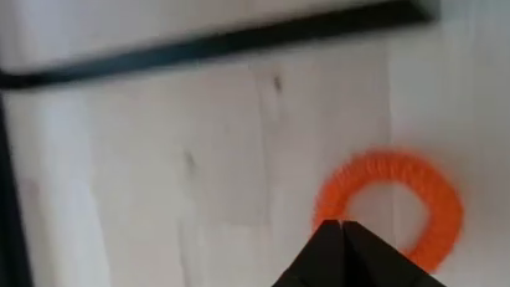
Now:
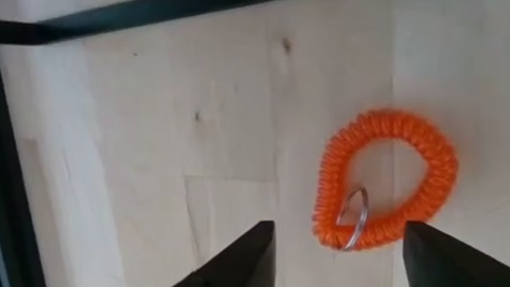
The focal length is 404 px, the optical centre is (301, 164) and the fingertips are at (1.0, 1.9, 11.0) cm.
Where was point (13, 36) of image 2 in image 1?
[15, 81]
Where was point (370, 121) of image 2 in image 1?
[365, 162]
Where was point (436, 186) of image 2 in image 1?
[440, 234]
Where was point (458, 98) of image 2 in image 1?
[461, 138]
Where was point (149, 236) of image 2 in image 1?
[143, 284]
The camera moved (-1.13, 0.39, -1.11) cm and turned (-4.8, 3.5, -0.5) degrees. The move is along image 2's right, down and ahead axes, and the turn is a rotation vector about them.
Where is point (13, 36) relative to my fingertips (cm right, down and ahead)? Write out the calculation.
Same point in image 1: (15, 81)
Lens distortion: small
With the camera's turn undone = (15, 81) rotated by (4.8, -3.5, 0.5) degrees = (-30, 37)
Disparity in x = -30 - 13 = -43 px
Pixels from centre = -30 - 301 = -331 px
Depth = (focal length × move right - pixels from centre × move ahead) / disparity = (404 × (-1.13) - (-331) × (-1.11)) / (-43) = (-456.52 - 367.41) / (-43) = -823.93 / (-43) = 19.2 cm
Right of the camera ≈ -13.9 cm
Down from the camera ≈ -6.2 cm
Offset = (right, down, depth) - fingertips = (-13.9, -6.2, 19.2) - (1.0, 1.9, 11.0) = (-14.9, -8.1, 8.2) cm
Between the fingers? no
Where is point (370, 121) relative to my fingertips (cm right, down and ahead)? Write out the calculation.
Same point in image 1: (365, 162)
Lens distortion: small
With the camera's turn undone = (365, 162) rotated by (4.8, -3.5, 0.5) degrees = (340, 129)
Disparity in x = 340 - 370 = -30 px
Pixels from centre = 340 - 301 = 39 px
Depth = (focal length × move right - pixels from centre × move ahead) / disparity = (404 × (-1.13) - 39 × (-1.11)) / (-30) = (-456.52 - (-43.29)) / (-30) = -413.23 / (-30) = 13.8 cm
Right of the camera = (x - centre x) × depth / focal length = (370 - 301) × 13.8 / 404 = 2.4 cm
Down from the camera = (y - centre y) × depth / focal length = (121 - 164) × 13.8 / 404 = -1.5 cm
Offset = (right, down, depth) - fingertips = (2.4, -1.5, 13.8) - (1.0, 1.9, 11.0) = (1.4, -3.4, 2.8) cm
Between the fingers? no
